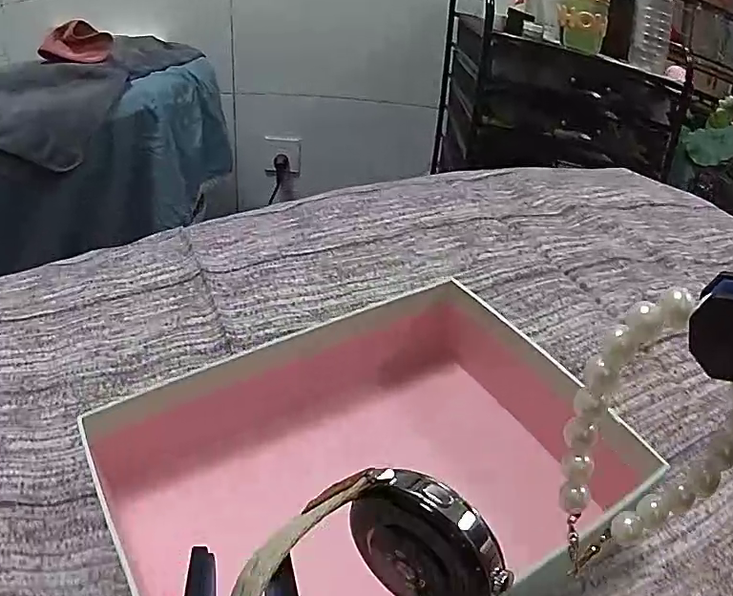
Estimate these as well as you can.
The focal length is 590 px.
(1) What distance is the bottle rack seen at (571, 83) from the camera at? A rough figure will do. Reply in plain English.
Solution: The distance between the lens and the bottle rack seen at (571, 83) is 83 centimeters.
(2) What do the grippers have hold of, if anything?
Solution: A wristwatch and a string of pearl-like beads
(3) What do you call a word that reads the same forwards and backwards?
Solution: A palindrome
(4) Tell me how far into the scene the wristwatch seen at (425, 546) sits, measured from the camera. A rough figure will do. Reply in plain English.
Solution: The camera's distance to the wristwatch seen at (425, 546) comes out to 12 centimeters.
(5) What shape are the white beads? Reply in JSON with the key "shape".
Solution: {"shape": "round"}
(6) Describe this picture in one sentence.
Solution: An open box with a pink inside sits on a striped grey cloth, with a wristwatch and a string of white beads held up near it, and a covered table and a black shelf unit in the background.
